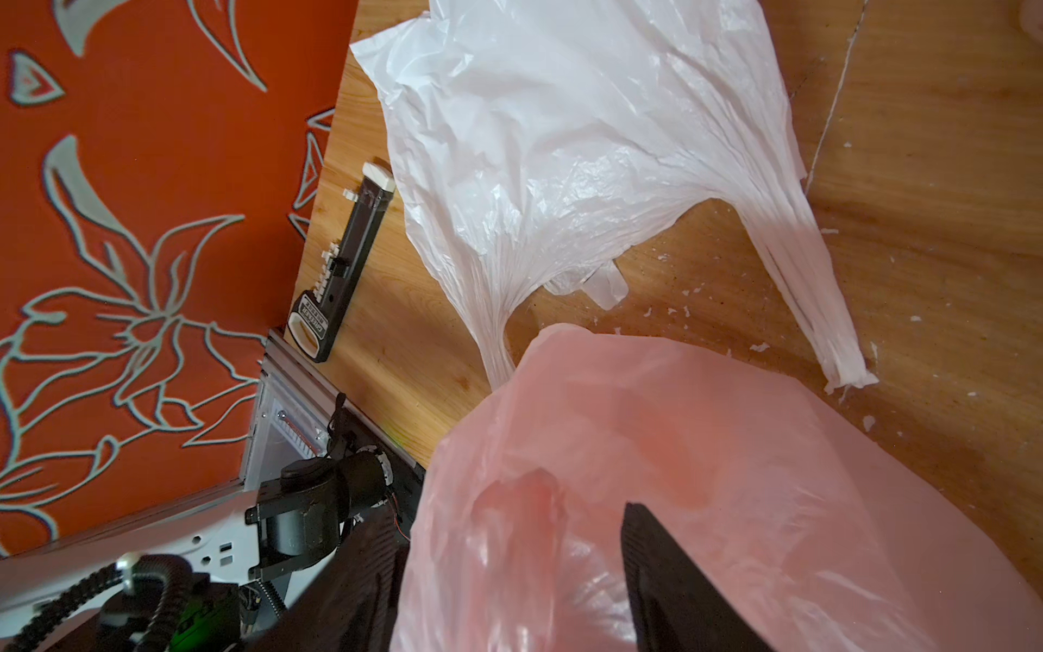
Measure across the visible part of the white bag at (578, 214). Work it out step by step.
True size ~ 31.2 cm
Endpoints: (424, 262), (795, 147)
Size in pixels = sqrt((795 - 424)**2 + (262 - 147)**2) = 388 px
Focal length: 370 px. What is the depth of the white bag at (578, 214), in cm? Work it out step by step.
Distance from the camera = focal length * true size / size in pixels = 370 * 31.2 / 388 = 29.8 cm
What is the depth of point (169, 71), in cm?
41.3
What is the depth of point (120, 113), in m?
0.40
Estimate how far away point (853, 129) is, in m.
0.24
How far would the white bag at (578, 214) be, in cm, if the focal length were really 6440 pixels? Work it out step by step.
Distance from the camera = focal length * true size / size in pixels = 6440 * 31.2 / 388 = 517.9 cm
